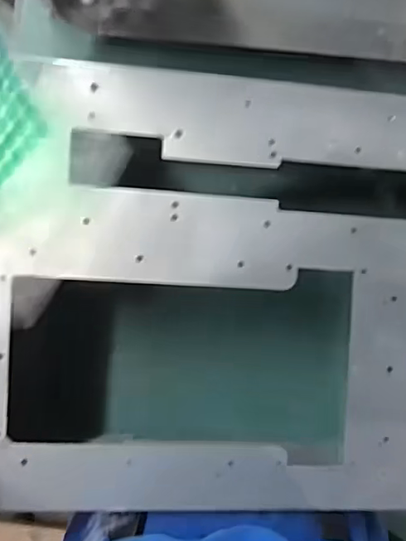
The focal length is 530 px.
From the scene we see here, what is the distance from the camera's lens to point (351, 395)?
1.397 feet

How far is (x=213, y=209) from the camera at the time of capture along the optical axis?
0.427m

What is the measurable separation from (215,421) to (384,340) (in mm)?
191

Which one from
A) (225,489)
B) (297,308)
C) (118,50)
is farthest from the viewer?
(118,50)

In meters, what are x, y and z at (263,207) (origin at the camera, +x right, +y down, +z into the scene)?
(0.049, -0.050, 0.427)

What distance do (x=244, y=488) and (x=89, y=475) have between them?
0.122 metres

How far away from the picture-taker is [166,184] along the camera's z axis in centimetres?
50.8

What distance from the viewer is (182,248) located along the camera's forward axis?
42.8 centimetres

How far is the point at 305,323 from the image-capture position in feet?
1.721

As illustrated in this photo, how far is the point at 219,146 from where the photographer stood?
0.430 m

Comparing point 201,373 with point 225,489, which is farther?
point 201,373

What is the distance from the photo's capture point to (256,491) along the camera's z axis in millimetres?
413

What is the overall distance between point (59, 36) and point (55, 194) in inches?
9.19

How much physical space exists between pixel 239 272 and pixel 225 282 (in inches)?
0.55

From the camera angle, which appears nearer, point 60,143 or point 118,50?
point 60,143

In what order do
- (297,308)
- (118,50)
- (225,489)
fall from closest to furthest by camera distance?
(225,489) → (297,308) → (118,50)

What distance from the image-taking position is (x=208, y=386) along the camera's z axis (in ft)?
1.732

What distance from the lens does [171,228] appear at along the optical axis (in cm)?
42.7

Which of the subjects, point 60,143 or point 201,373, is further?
point 201,373

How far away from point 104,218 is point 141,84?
0.108m

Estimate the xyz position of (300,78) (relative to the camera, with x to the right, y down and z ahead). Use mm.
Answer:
(110, -214, 598)

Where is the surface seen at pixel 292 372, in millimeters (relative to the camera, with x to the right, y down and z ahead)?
(90, 104, 522)

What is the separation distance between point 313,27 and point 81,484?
0.499 m
